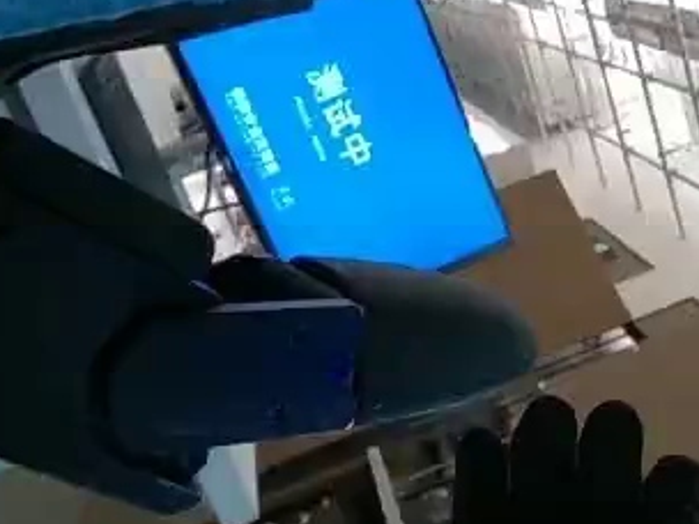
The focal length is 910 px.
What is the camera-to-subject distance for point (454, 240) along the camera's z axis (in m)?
1.371

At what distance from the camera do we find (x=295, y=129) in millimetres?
1295

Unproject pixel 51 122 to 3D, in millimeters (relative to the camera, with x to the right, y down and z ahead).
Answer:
(-339, -159, 1023)

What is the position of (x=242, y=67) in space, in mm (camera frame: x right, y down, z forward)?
(-151, -275, 1257)

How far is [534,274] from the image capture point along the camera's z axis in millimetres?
3952

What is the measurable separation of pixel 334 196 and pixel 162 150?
269 mm

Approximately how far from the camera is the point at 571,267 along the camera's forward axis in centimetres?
396.6

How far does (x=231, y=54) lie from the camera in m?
1.249

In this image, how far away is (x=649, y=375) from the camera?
10.924ft

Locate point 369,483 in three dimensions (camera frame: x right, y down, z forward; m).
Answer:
(0.077, 0.846, 3.594)

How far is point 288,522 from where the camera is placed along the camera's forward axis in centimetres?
344.0

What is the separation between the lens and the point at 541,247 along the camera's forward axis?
392.7cm

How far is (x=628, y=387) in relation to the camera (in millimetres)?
3307
